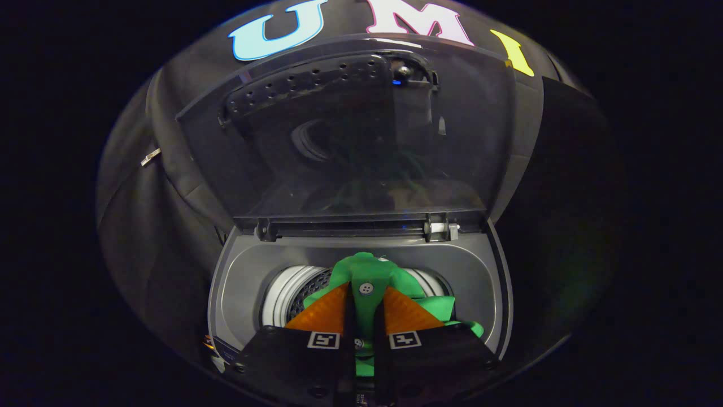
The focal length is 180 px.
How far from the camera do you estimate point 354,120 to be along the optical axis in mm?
139

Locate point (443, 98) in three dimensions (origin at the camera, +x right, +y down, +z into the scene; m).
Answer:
(0.062, -0.105, 0.114)

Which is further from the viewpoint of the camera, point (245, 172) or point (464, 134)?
point (245, 172)

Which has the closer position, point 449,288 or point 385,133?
point 385,133

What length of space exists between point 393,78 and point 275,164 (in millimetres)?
149

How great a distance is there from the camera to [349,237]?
9.40 inches

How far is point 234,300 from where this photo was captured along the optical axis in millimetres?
201

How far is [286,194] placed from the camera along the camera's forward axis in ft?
0.678

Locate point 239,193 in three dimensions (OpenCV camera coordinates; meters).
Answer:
(-0.172, -0.027, 0.206)

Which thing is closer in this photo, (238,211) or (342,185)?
(342,185)

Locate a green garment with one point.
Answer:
(370, 271)

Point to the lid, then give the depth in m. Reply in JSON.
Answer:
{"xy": [350, 141], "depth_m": 0.155}

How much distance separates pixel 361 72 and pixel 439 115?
0.075 m

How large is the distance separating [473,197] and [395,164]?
0.110 meters

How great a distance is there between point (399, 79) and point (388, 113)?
0.117ft

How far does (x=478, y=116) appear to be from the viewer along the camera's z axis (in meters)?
0.122

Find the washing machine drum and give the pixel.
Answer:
[294, 291]

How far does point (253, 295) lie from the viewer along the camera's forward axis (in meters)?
0.233

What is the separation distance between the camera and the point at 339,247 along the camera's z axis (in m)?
0.235

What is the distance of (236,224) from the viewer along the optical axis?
0.846 feet
